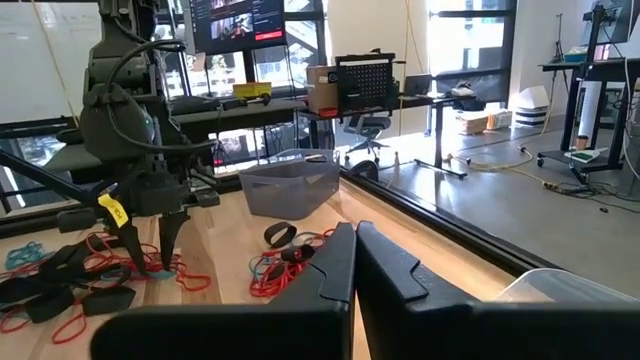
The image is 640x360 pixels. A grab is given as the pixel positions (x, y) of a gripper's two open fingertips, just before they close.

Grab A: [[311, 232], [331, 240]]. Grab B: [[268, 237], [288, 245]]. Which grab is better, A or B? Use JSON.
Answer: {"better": "B", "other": "misses"}

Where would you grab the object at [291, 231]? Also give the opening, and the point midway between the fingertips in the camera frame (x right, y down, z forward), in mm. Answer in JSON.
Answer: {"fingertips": [[263, 246], [299, 232]], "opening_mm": 63, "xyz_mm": [-67, 88, 493]}

